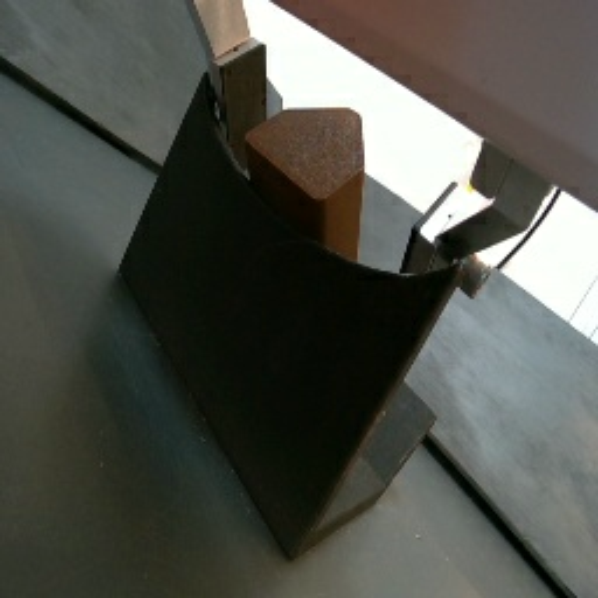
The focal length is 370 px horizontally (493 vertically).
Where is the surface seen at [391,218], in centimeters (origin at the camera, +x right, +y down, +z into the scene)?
(12.3, -7.7, 45.4)

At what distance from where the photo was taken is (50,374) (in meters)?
0.093

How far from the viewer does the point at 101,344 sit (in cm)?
11.6

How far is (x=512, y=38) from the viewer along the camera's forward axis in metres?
0.061

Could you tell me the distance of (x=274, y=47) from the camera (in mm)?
784

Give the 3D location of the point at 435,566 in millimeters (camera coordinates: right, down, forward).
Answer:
(62, 86, 156)

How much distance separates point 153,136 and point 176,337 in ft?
0.953

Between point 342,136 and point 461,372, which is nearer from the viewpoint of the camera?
point 342,136

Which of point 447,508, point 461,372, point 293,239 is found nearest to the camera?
point 293,239

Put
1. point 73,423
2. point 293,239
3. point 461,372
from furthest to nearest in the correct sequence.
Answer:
point 461,372 > point 293,239 > point 73,423

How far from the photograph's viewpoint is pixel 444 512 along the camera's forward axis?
0.706 ft

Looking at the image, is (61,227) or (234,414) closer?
(234,414)

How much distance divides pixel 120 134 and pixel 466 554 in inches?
14.42

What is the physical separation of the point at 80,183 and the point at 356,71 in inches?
23.26

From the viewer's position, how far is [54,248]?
5.50 inches

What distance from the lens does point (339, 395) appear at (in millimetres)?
101

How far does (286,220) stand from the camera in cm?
12.5

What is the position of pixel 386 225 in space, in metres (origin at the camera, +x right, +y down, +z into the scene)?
(0.115, -0.069, 0.445)

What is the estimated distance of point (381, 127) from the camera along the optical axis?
0.630 m

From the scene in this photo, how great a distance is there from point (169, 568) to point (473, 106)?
92 millimetres

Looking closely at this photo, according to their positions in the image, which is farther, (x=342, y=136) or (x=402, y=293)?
(x=342, y=136)

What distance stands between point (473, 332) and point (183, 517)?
1.100ft
